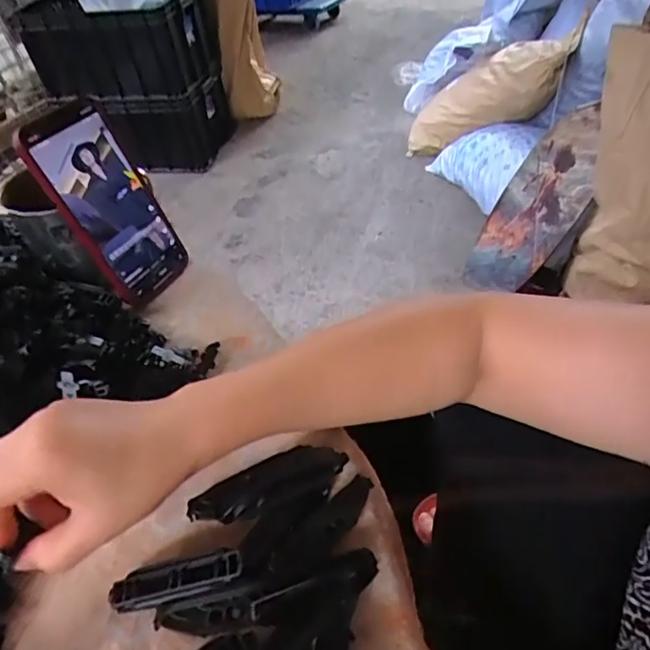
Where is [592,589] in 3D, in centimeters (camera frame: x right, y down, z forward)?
(31.4, 31.0, 63.6)

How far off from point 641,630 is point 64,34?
1.56 m

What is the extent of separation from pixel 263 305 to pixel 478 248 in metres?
0.62

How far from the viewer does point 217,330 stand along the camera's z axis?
0.44m

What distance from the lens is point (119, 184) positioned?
0.43 meters

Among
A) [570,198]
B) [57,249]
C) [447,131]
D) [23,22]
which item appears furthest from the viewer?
[447,131]

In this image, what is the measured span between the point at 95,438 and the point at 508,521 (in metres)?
0.61

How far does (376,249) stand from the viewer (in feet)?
5.15

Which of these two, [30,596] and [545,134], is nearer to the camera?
[30,596]

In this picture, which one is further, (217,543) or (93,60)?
(93,60)

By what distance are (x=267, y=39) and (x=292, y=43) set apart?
111mm

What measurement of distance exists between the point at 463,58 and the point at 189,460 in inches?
79.73

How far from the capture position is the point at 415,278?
1594 millimetres

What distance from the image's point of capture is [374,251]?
1564mm

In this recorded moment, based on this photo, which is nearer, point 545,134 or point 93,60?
point 93,60

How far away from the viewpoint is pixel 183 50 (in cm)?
124.3

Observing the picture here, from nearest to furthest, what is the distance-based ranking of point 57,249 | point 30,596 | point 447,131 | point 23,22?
point 30,596, point 57,249, point 23,22, point 447,131

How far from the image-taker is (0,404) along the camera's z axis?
1.109 feet

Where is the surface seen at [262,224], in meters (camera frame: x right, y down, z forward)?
(-0.174, -0.280, 1.514)

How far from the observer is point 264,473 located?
31.5cm

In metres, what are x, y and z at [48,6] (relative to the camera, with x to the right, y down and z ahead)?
(-0.653, -0.753, 1.282)

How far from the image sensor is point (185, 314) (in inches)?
17.96

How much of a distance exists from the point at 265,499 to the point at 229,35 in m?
1.17
